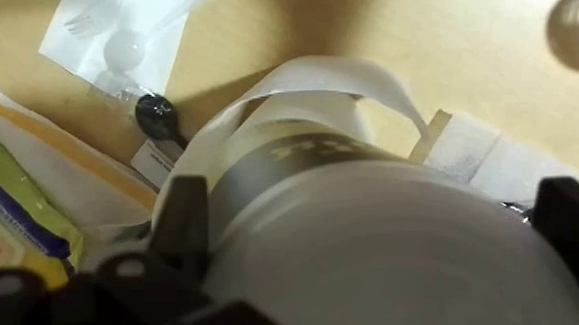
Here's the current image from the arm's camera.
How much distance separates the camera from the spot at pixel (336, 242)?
14.0 centimeters
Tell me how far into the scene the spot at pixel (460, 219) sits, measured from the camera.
14.6 centimeters
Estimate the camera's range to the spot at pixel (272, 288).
13.5 centimeters
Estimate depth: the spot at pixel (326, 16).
61.7 centimeters
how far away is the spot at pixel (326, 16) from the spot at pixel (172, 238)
51.0 centimeters
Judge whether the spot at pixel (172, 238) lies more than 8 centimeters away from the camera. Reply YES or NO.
YES
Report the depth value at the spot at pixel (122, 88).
64.8 centimeters
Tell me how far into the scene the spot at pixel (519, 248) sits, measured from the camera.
14.4 centimeters
